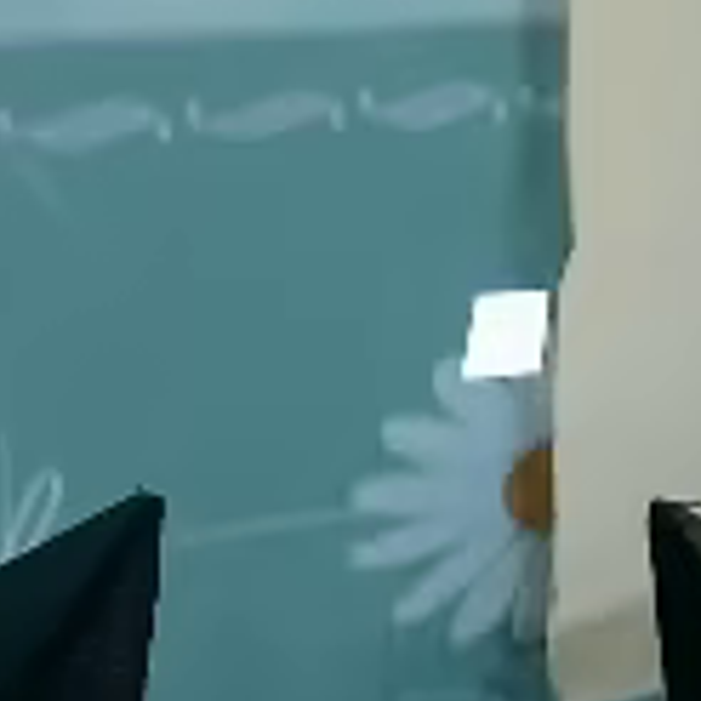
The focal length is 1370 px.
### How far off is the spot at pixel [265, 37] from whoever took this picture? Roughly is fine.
The camera is separated from the spot at pixel [265, 37] by 0.26 meters.

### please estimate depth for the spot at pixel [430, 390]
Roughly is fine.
The camera sees the spot at pixel [430, 390] at a depth of 0.32 meters.

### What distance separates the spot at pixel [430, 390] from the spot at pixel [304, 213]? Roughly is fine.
The distance from the spot at pixel [430, 390] to the spot at pixel [304, 213] is 0.06 meters.

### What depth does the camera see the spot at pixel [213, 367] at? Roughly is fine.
The camera depth at the spot at pixel [213, 367] is 0.30 meters.

